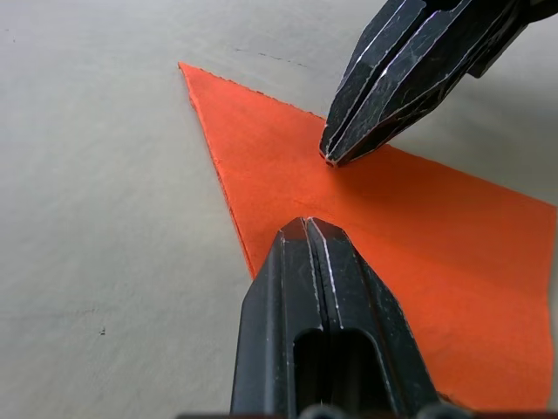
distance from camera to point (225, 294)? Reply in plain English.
That's 9.1 cm.
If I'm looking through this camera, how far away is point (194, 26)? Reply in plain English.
15.1 cm.
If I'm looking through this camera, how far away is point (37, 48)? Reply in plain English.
Around 13.3 cm.
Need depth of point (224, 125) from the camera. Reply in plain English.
Close to 12.1 cm.
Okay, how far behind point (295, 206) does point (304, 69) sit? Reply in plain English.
3.8 cm farther.
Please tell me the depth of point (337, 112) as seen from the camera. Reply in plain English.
Roughly 10.9 cm.
